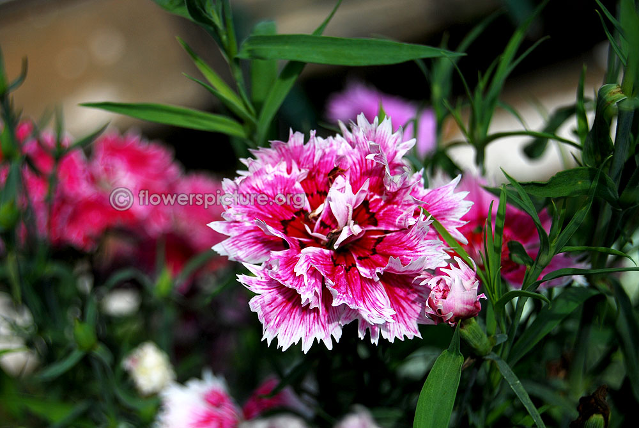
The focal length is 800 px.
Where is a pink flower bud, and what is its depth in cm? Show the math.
Pixel: (452, 293)
Edges: (438, 323), (464, 263)
Size in the image = sqrt((464 - 438)^2 + (323 - 263)^2) = 65 px
Real size ≈ 1.3 cm
Distance = focal length * real size / size in the image = 800 * 1.3 / 65 = 16.0 cm
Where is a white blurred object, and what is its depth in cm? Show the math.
Pixel: (149, 368)
Edges: (136, 348), (162, 389)
Size in the image = sqrt((162 - 136)^2 + (389 - 348)^2) = 49 px
Real size ≈ 1.4 cm
Distance = focal length * real size / size in the image = 800 * 1.4 / 49 = 22.9 cm
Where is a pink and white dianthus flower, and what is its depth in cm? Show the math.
Pixel: (338, 235)
Edges: (240, 281), (457, 180)
Size in the image = sqrt((457 - 240)^2 + (281 - 180)^2) = 239 px
Real size ≈ 5.0 cm
Distance = focal length * real size / size in the image = 800 * 5.0 / 239 = 16.7 cm
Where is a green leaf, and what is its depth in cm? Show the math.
Pixel: (335, 49)
Edges: (241, 47), (460, 55)
Size in the image = sqrt((460 - 241)^2 + (55 - 47)^2) = 219 px
Real size ≈ 4.8 cm
Distance = focal length * real size / size in the image = 800 * 4.8 / 219 = 17.5 cm
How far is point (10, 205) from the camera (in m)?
0.21
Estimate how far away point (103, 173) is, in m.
0.28
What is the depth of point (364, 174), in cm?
17.0
